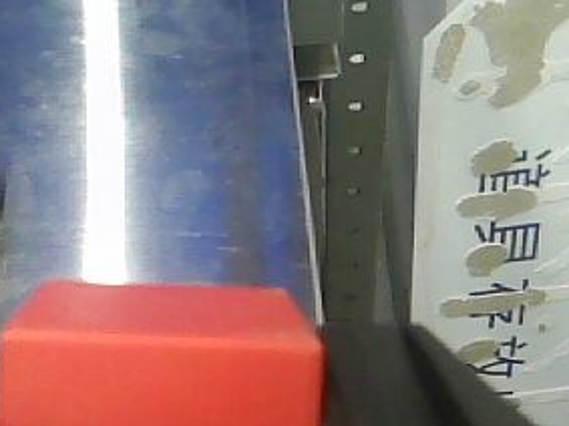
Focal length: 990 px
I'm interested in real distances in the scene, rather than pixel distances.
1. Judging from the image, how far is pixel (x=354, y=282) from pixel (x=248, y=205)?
That's roughly 57.5 cm.
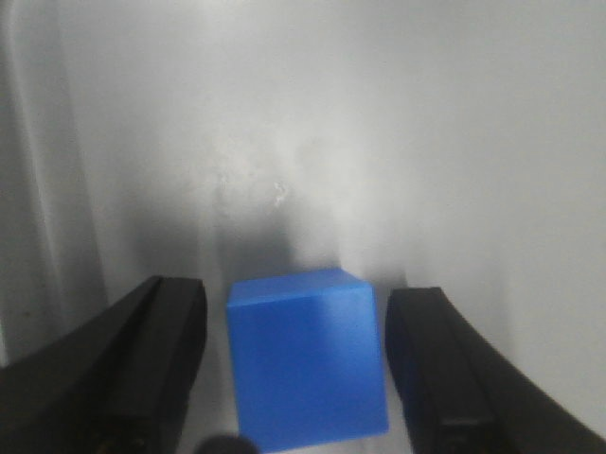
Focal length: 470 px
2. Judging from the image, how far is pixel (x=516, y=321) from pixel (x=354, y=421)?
That's roughly 7.0 cm.
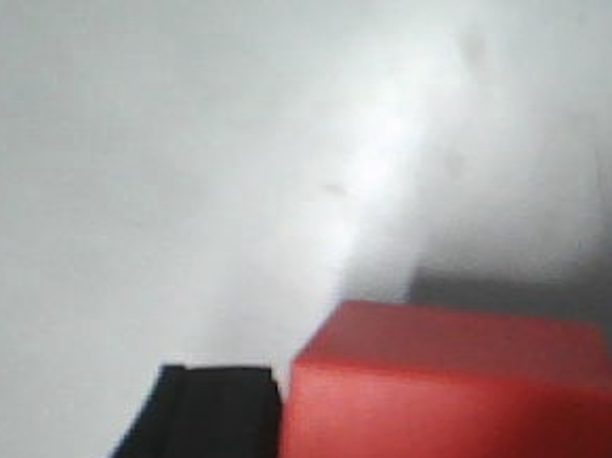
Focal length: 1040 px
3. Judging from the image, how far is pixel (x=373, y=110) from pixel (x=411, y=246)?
That's roughly 2.5 cm.
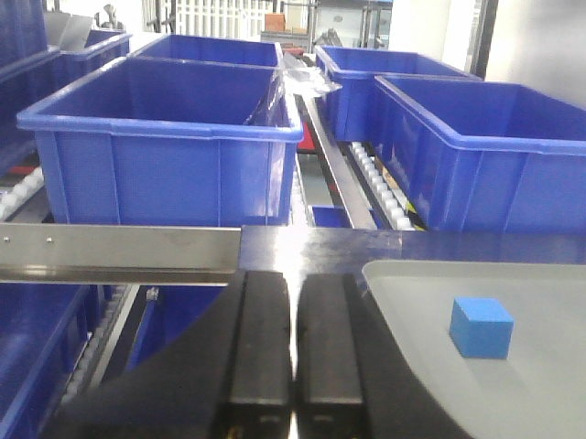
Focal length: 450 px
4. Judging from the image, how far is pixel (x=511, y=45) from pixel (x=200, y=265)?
That's roughly 102.7 cm.
